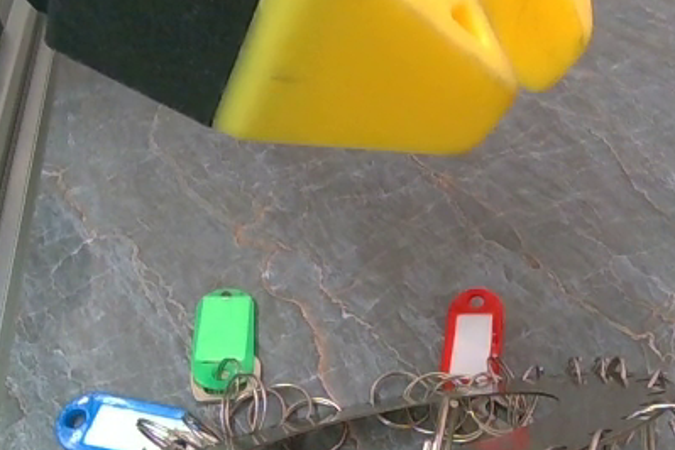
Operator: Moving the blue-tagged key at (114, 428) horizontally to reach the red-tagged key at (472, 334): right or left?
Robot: right
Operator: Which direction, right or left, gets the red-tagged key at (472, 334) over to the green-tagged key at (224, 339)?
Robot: left
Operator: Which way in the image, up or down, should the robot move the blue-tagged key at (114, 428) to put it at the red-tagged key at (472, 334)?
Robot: up
